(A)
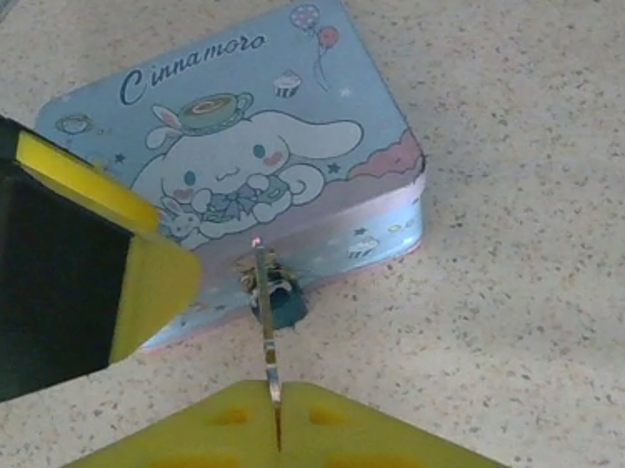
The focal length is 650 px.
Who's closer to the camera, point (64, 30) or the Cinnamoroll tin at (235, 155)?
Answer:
the Cinnamoroll tin at (235, 155)
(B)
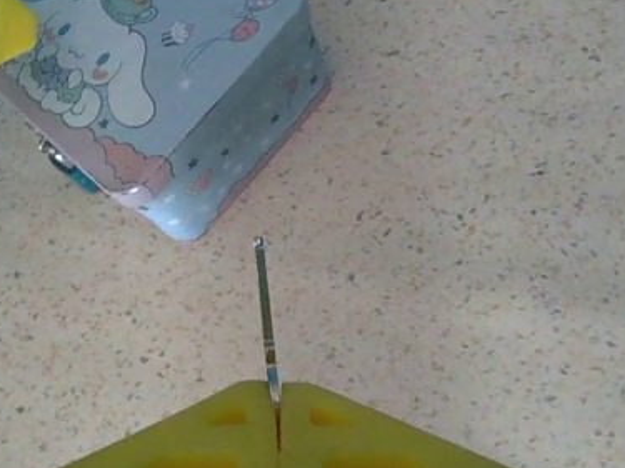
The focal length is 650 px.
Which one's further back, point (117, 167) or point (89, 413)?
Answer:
point (89, 413)
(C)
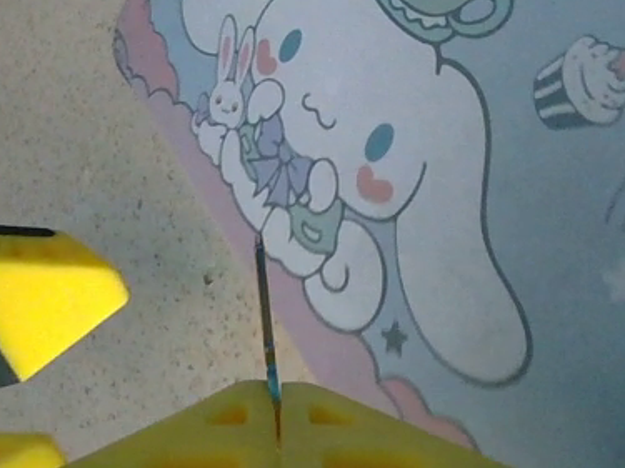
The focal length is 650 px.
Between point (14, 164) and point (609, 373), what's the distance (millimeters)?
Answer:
411 millimetres
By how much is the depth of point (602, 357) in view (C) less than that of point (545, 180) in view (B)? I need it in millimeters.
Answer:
215 millimetres
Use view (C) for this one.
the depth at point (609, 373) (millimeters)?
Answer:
97 millimetres
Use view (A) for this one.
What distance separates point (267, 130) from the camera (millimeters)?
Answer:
305 millimetres
